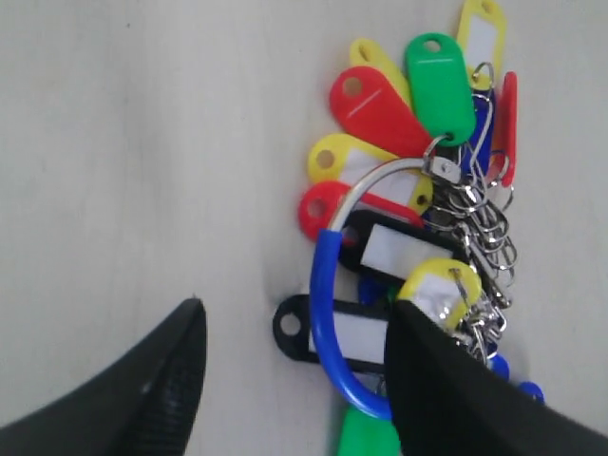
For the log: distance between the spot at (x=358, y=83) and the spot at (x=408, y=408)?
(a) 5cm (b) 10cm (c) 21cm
b
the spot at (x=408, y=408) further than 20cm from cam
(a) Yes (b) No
b
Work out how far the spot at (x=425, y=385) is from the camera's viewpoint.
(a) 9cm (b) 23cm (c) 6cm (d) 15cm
a
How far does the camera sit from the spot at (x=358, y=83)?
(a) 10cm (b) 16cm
b
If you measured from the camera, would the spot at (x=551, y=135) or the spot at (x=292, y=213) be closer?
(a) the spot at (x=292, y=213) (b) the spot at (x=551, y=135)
a
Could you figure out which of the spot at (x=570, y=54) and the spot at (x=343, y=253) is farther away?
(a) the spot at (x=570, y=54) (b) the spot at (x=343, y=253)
a
